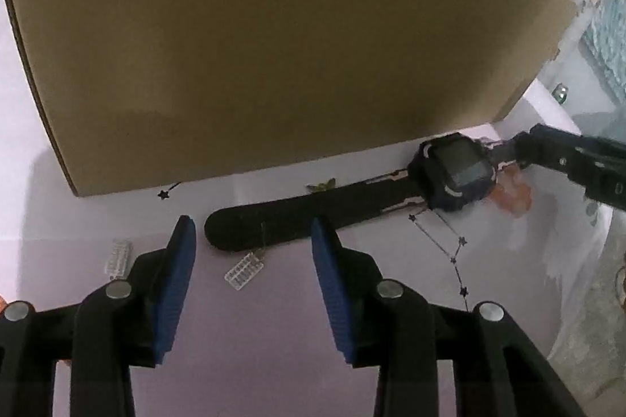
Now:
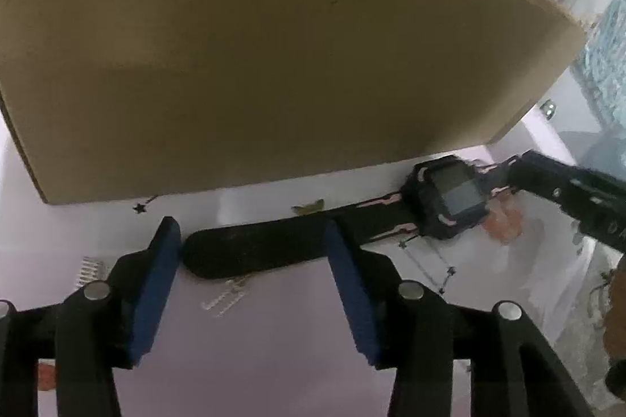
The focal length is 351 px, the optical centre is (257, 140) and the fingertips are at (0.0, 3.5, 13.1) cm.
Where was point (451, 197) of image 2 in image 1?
[457, 171]
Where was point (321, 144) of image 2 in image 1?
[327, 126]
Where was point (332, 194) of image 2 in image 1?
[343, 173]
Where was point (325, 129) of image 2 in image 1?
[330, 111]
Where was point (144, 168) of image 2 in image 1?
[165, 160]
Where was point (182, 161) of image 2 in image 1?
[201, 147]
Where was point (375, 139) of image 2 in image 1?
[379, 122]
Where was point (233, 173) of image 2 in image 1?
[246, 160]
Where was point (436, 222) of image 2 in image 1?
[443, 194]
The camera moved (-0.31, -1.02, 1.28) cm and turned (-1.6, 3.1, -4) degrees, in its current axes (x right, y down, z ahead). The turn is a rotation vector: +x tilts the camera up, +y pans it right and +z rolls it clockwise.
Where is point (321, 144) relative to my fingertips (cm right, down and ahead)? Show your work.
In image 1: (327, 126)
Lens distortion: small
Corrected for the turn = (327, 126) rotated by (1.6, -3.1, 4) degrees = (309, 121)
Disparity in y = 121 - 144 = -23 px
Pixels from centre = 121 - 140 = -19 px
Depth = (focal length · move down - pixels from centre · move ahead) / disparity = (351 · (-1.02) - (-19) · 1.28) / (-23) = (-358.02 - (-24.32)) / (-23) = -333.7 / (-23) = 14.5 cm
Right of the camera = (x - centre x) · depth / focal length = (321 - 257) · 14.5 / 351 = 2.6 cm
Down from the camera = (y - centre y) · depth / focal length = (144 - 140) · 14.5 / 351 = 0.2 cm
From the fingertips = (right, down, depth) - fingertips = (2.6, 0.2, 14.5) - (0.0, 3.5, 13.1) = (2.6, -3.3, 1.4) cm
If I closed now, would that point be between the fingertips? no
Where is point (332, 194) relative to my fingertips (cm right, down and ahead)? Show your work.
In image 1: (343, 173)
Lens distortion: small
Corrected for the turn = (343, 173) rotated by (1.6, -3.1, 4) degrees = (321, 168)
Disparity in y = 168 - 194 = -26 px
Pixels from centre = 168 - 140 = 28 px
Depth = (focal length · move down - pixels from centre · move ahead) / disparity = (351 · (-1.02) - 28 · 1.28) / (-26) = (-358.02 - 35.84) / (-26) = -393.86 / (-26) = 15.1 cm
Right of the camera ≈ 3.4 cm
Down from the camera ≈ 2.4 cm
From the fingertips = (right, down, depth) - fingertips = (3.4, 2.4, 15.1) - (0.0, 3.5, 13.1) = (3.4, -1.1, 2.0) cm
If I closed now, would that point be between the fingertips? no
